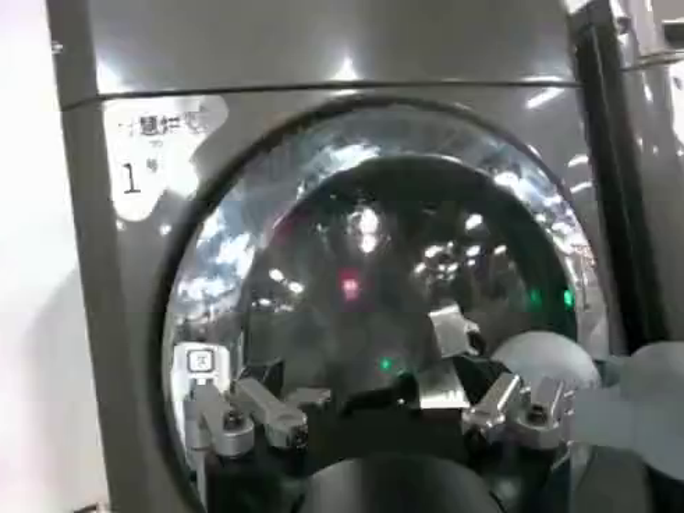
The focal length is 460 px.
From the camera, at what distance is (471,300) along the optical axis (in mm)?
542

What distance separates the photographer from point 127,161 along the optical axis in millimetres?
445

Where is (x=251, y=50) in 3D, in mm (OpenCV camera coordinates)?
(-93, -211, 476)

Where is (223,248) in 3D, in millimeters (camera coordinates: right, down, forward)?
(-116, -7, 453)

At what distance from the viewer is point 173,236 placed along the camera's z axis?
1.482ft

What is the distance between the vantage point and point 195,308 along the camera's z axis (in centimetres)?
44.6

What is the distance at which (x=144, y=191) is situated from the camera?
447mm

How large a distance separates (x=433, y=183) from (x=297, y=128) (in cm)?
16.4

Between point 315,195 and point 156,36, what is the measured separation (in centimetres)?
21.7

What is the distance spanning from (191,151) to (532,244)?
39.9 centimetres

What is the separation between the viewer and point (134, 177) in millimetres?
446

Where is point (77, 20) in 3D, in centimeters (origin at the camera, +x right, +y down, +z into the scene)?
(-25.2, -22.4, 44.3)

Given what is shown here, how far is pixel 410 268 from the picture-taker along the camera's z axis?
1.739 feet

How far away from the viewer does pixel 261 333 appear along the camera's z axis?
47.9cm

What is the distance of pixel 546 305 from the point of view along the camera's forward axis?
0.56m

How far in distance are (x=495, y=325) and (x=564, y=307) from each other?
90 mm

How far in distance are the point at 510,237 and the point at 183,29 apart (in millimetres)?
425

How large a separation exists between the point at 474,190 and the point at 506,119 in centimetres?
11.0
